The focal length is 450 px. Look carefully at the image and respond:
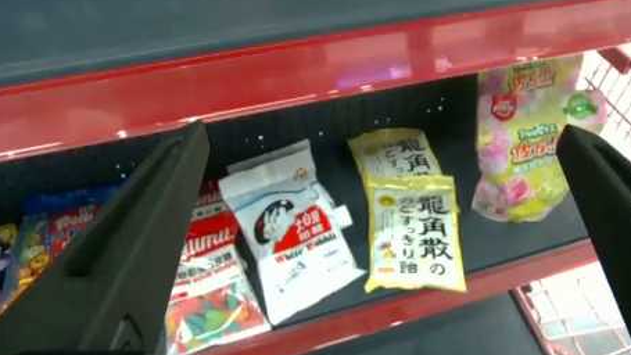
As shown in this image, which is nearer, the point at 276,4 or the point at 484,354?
the point at 276,4

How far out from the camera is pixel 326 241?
0.616 m

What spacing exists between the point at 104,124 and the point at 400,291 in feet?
1.450

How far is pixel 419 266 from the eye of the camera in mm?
595

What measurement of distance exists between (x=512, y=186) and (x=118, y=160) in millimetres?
565

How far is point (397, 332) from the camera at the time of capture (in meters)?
0.949

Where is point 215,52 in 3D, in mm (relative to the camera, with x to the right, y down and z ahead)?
(-58, -74, 273)

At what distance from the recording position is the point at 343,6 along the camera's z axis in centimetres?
28.8

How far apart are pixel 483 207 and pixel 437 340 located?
15.74 inches

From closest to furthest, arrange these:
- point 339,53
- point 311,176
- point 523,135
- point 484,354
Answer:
point 339,53 → point 523,135 → point 311,176 → point 484,354

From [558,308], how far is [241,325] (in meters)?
0.733

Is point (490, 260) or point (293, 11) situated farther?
point (490, 260)

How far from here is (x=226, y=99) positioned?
27.8cm

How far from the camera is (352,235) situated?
0.654 meters

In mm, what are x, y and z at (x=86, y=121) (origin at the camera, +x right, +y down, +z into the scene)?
(-130, -32, 270)

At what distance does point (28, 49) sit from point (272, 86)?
0.144 meters

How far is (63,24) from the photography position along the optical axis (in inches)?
11.69

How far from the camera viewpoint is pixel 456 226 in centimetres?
63.2

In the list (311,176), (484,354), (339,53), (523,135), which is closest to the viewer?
(339,53)

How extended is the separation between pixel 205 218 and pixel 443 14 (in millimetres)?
458

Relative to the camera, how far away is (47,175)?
2.229 ft

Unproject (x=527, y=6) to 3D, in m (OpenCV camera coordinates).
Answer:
(0.142, -0.114, 0.290)
